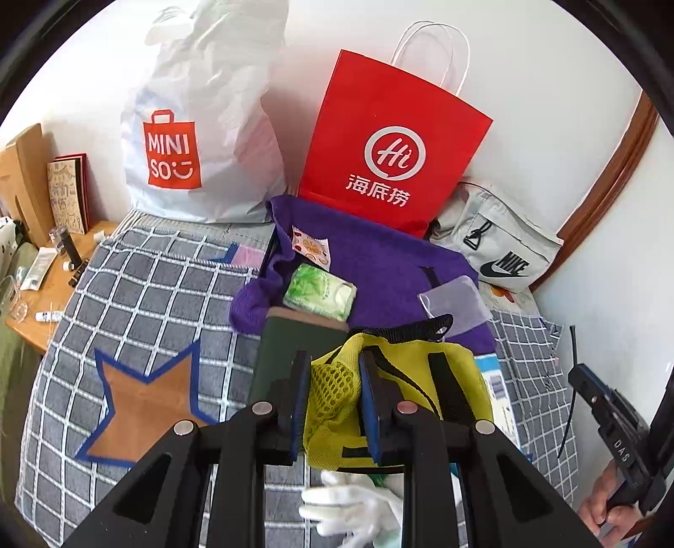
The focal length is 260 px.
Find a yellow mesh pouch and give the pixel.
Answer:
(405, 392)

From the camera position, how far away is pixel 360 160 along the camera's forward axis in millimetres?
324

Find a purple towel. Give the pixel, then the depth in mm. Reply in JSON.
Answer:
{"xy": [379, 261], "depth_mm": 398}

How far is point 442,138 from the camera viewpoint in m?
0.283

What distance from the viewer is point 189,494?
0.144ft

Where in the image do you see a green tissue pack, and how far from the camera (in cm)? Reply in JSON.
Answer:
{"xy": [320, 291], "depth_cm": 29.8}

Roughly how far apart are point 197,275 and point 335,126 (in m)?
0.258

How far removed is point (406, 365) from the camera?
129 mm

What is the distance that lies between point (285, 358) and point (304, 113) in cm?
38.1

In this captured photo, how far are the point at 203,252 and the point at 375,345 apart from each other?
273 millimetres

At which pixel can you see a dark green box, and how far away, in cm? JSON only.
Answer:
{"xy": [282, 350], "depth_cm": 20.8}

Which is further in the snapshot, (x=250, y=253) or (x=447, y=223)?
(x=447, y=223)

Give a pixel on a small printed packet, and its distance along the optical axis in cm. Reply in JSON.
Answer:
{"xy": [312, 249], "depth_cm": 34.7}

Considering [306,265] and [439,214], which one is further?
[439,214]

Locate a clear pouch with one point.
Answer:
(455,299)

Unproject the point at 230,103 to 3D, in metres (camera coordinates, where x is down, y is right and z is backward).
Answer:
(-0.187, -0.102, -0.191)

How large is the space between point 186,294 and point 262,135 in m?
0.210

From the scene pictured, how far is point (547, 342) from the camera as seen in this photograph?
1.447 feet

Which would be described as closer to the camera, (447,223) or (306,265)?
(306,265)

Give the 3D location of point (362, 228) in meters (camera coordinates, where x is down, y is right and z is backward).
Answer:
(-0.101, 0.046, -0.399)

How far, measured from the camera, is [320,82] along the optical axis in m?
0.309

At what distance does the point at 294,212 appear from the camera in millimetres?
370

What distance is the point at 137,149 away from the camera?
0.219m
